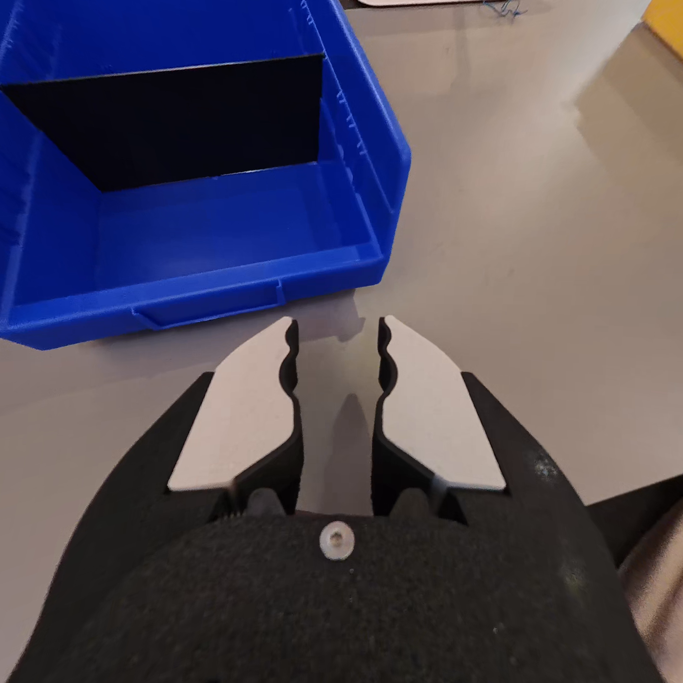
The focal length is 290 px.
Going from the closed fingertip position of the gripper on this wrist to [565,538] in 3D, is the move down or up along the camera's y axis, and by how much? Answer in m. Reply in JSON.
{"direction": "down", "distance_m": 0.046}

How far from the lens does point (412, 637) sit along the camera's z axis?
3.9 centimetres

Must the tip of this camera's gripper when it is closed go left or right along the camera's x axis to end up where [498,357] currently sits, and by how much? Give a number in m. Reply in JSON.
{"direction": "right", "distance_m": 0.110}

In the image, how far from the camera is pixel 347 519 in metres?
0.052

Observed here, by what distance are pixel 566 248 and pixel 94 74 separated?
442 mm

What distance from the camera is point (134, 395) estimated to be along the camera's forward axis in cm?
18.1

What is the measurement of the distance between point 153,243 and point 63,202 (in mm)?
55

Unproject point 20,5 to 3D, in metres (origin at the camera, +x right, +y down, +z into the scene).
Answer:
(-0.225, -0.235, 0.201)

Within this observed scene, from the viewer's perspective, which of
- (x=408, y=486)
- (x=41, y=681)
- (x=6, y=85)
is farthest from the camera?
(x=6, y=85)

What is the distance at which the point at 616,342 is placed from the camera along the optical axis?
0.672ft

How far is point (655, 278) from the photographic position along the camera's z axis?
227 millimetres

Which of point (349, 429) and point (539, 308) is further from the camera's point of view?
point (539, 308)

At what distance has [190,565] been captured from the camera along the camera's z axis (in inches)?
1.81

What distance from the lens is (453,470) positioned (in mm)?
64

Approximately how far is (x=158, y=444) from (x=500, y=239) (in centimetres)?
26.6

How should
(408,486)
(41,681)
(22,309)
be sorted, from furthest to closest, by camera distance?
(22,309), (408,486), (41,681)

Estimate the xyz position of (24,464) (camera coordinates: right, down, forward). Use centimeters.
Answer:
(-18.2, 7.1, 16.4)

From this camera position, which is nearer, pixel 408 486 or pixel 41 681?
pixel 41 681

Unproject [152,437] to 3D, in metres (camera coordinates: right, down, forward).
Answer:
(-0.047, 0.024, 0.071)

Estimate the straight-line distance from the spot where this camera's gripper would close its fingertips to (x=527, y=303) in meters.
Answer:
0.159

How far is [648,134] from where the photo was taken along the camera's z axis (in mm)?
294

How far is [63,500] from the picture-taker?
15.9cm

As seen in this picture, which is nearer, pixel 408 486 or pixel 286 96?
pixel 408 486

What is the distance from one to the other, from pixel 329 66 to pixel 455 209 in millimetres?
138

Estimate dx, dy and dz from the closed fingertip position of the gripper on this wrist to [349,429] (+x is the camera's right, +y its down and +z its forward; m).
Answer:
(0.006, 0.064, 0.034)

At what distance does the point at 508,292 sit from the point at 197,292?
0.702 ft

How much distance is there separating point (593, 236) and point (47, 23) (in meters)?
0.468
